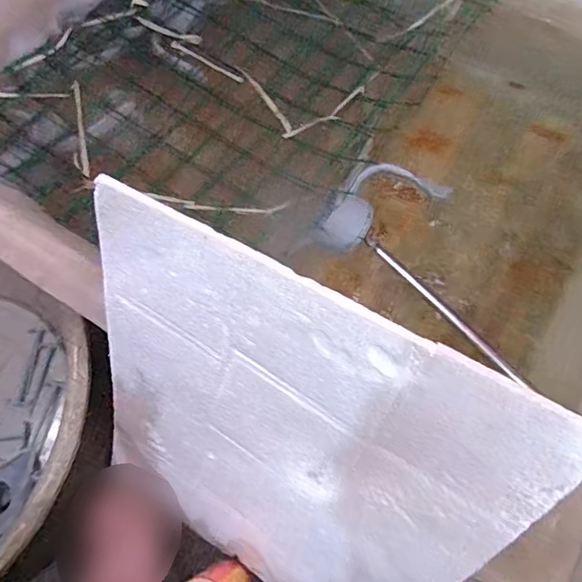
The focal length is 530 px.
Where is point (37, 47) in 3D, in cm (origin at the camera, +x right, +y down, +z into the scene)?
(-41.0, -39.6, 80.6)

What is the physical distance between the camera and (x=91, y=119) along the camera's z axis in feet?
2.55

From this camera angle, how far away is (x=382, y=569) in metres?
0.57

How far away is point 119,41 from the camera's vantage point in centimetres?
81.6

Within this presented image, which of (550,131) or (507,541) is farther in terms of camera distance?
(550,131)

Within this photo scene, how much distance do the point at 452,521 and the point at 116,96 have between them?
711mm

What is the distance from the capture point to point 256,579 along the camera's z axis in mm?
749

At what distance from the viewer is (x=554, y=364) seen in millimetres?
697

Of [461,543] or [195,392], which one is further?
[195,392]

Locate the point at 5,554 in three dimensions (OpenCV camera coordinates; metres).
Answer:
(-0.319, 0.288, 0.616)

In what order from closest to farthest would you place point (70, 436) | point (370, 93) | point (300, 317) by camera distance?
point (300, 317)
point (70, 436)
point (370, 93)

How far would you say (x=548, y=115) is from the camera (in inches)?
33.37

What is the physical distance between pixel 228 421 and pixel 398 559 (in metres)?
0.20

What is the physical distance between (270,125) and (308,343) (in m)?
0.46

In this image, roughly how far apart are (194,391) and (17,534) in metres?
0.28

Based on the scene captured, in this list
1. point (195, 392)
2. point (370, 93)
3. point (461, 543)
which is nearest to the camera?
point (461, 543)

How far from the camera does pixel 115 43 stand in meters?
0.81

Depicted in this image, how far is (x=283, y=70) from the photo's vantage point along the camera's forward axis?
81.2 centimetres

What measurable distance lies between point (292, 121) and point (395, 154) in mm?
165

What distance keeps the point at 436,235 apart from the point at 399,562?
45.8 centimetres

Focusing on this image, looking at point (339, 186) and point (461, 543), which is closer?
point (461, 543)

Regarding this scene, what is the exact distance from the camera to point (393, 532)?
521mm

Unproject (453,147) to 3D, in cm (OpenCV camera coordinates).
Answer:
(25.9, -23.4, 84.1)
